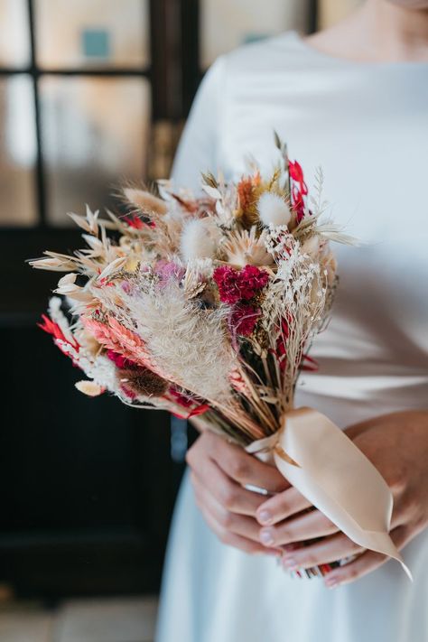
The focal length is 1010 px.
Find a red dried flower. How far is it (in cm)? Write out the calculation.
Location: (298, 189)
Endpoints: (295, 161), (300, 221)
Apparent size = √((300 − 295)² + (221 − 161)²) = 60 px
True size ≈ 4.7 cm
Distance from the camera = focal length × true size / apparent size = 1010 × 4.7 / 60 = 79.1 cm
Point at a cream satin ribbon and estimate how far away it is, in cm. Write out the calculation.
Location: (334, 479)
Endpoints: (283, 417), (410, 578)
Apparent size = √((410 − 283)² + (578 − 417)²) = 205 px
True size ≈ 16.3 cm
Distance from the camera = focal length × true size / apparent size = 1010 × 16.3 / 205 = 80.3 cm
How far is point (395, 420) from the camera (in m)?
0.872
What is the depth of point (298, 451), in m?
0.809
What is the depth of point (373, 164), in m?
0.916
